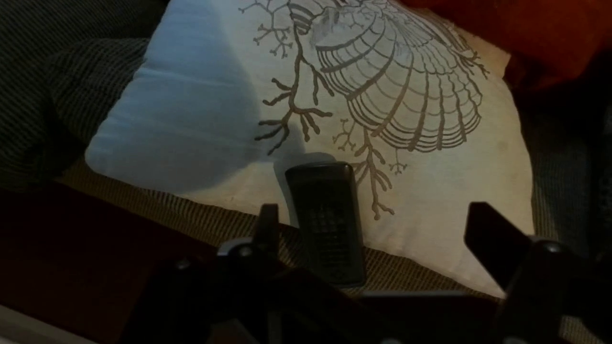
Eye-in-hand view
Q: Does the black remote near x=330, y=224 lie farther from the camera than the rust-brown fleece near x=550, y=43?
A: no
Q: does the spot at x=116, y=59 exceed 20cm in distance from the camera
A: yes
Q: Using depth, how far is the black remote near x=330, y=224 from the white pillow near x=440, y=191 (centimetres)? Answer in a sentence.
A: I get 10.3cm.
